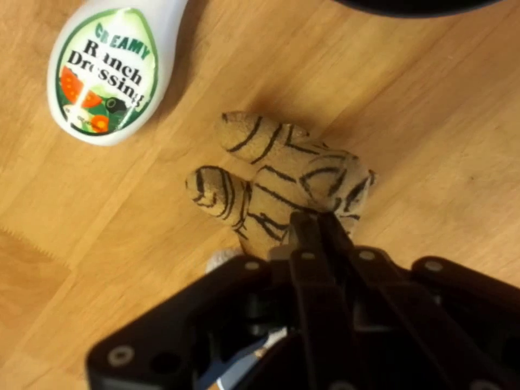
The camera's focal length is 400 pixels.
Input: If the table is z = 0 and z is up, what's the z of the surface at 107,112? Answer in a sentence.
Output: Its height is 4 centimeters.
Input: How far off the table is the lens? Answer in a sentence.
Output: It's 25 centimeters up.
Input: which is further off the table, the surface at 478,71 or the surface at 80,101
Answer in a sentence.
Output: The surface at 80,101 is higher.
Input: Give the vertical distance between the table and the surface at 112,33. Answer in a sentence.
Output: It's 4 centimeters up.
